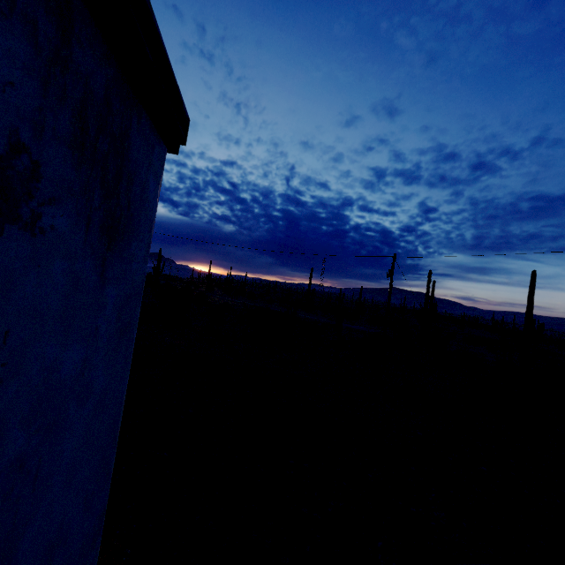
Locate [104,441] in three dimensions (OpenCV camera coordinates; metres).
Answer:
(-0.97, 0.87, 1.54)

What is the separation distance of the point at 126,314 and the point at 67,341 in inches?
20.0

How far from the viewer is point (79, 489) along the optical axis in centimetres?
134

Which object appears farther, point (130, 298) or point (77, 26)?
point (130, 298)

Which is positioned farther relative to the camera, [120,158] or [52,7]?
[120,158]

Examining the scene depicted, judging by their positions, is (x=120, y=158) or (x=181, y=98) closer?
(x=120, y=158)

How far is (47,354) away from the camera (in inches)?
37.9

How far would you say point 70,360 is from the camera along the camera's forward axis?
3.61 ft

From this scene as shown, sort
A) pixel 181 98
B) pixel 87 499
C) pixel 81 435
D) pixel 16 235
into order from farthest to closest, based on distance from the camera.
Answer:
pixel 181 98 > pixel 87 499 > pixel 81 435 > pixel 16 235

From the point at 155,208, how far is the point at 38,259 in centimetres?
99

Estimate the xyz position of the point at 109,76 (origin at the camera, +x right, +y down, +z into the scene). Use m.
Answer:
(-0.66, -0.78, 1.07)

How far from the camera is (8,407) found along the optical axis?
829 millimetres

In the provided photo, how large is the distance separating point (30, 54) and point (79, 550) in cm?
210

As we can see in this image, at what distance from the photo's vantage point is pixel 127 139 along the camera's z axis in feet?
4.20

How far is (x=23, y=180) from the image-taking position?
0.76 m

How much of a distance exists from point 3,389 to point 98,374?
0.57 meters

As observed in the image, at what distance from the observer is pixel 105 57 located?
103cm

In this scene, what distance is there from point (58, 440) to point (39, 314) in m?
0.57

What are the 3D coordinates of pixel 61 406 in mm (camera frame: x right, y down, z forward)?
(-853, 479, 1090)

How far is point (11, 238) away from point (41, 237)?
0.35ft

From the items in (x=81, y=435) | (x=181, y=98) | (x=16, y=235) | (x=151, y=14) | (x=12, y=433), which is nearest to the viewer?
(x=16, y=235)

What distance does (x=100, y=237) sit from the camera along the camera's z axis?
3.87ft

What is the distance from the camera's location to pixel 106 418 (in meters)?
1.51
